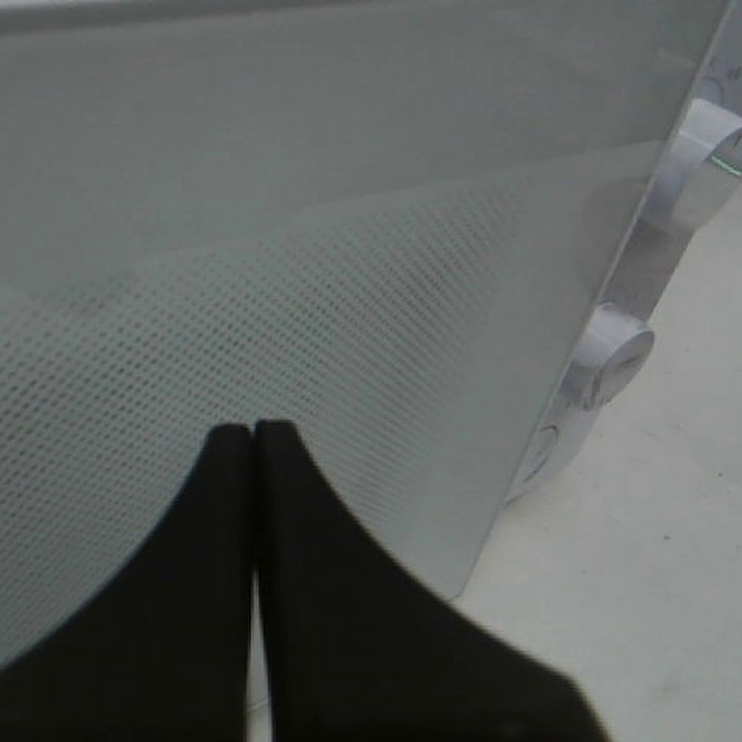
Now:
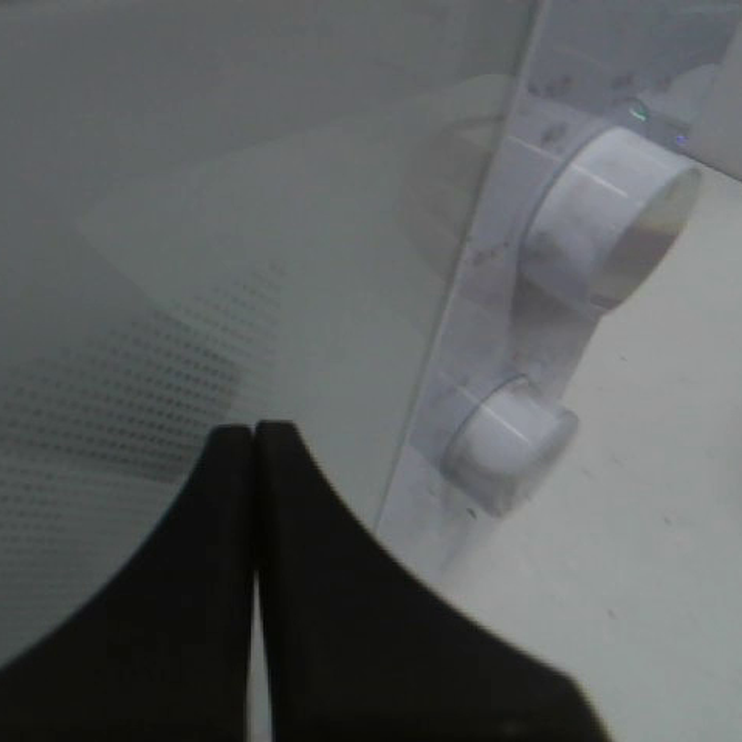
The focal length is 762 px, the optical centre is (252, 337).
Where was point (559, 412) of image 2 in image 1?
[641, 327]
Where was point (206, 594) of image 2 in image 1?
on the gripper
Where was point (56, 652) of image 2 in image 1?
on the gripper
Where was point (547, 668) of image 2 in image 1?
on the gripper
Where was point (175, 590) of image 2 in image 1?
on the gripper
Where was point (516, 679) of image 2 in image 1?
on the gripper
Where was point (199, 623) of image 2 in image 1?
on the gripper
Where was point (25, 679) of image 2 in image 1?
on the gripper
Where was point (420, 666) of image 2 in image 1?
on the gripper
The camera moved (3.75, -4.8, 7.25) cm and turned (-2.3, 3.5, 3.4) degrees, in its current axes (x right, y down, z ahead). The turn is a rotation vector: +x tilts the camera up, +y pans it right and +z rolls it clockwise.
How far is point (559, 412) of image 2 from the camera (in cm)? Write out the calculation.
Match in image 1: (641, 327)
Lens distortion: small
With the camera's turn undone = (641, 327) rotated by (2.3, -3.5, -3.4) degrees = (583, 276)
Disparity in y = 276 - 412 = -136 px
Pixels from centre = 276 - 337 = -61 px
Depth = (focal length × move down - pixels from centre × move ahead) / disparity = (762 × (-4.8) - (-61) × 7.25) / (-136) = (-3657.6 - (-442.25)) / (-136) = -3215.35 / (-136) = 23.6 cm
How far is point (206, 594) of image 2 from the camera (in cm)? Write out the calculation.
Match in image 1: it moves with the camera, so can't triangulate
Depth ≈ 7.3 cm
